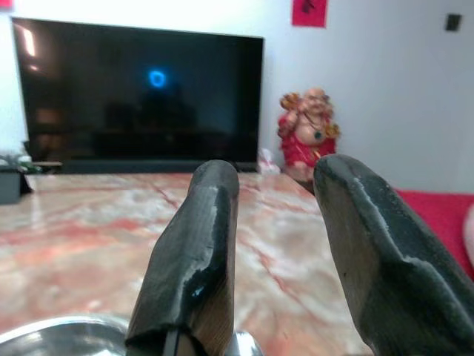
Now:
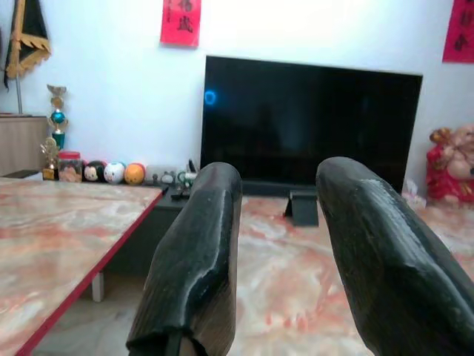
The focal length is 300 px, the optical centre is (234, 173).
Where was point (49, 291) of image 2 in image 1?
[108, 297]
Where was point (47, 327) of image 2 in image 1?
hidden
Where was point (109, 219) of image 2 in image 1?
[130, 209]
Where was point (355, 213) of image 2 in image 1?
on the gripper
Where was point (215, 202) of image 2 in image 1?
on the gripper
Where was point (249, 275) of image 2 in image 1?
[317, 252]
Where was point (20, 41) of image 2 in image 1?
out of view
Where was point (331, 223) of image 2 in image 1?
on the gripper
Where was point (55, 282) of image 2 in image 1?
[110, 286]
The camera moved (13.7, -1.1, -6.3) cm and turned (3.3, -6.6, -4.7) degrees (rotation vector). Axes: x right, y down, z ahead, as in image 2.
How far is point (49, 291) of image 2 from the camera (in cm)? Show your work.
Same point in image 1: (108, 297)
Lens distortion: small
Corrected for the turn = (108, 297) rotated by (-3.3, 6.6, 4.7) degrees = (134, 303)
Shift in x = 134 - 49 = 85 px
Pixels from centre = 134 - 234 = -100 px
Depth = (focal length · move right - pixels from centre · move ahead) / shift = (300 · 13.7 - (-100) · (-6.3)) / 85 = (4110 - 630) / 85 = 3480 / 85 = 40.9 cm
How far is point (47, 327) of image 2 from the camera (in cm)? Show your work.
Same point in image 1: hidden, so can't triangulate
Estimated depth ≈ 35.4 cm
